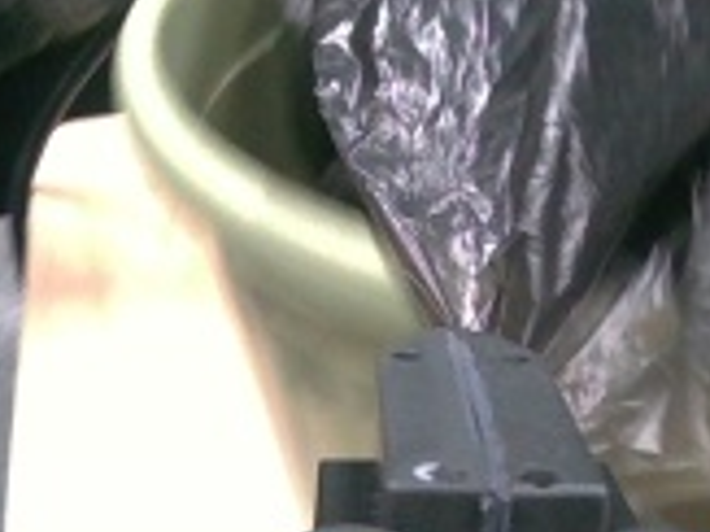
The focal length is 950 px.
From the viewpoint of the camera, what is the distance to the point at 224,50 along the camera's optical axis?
250 mm

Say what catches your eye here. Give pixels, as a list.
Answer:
- bag (611, 93)

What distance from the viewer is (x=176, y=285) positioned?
1.506ft

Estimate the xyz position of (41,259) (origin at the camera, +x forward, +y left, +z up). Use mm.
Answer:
(479, 158, 3)

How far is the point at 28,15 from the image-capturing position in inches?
14.14

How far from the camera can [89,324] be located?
436 mm

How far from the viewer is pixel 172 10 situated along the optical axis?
22.5 centimetres

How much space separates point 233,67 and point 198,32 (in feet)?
0.055

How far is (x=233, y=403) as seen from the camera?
39.6 centimetres

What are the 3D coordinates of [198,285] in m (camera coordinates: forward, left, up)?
(0.458, 0.076, -0.010)

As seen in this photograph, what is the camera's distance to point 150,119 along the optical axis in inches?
7.60

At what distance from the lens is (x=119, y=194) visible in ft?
1.718

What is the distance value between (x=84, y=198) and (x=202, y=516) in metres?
0.234
